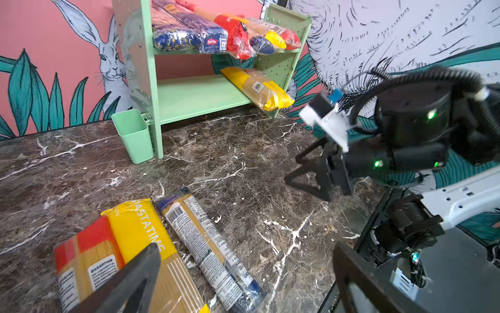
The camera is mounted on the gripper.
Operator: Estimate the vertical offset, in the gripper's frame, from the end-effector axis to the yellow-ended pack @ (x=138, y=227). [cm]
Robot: Down by 18.3 centimetres
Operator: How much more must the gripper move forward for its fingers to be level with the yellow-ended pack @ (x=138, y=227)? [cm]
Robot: Approx. 17.8 centimetres
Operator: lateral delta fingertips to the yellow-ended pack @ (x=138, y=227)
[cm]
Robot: Left by 20.0 centimetres
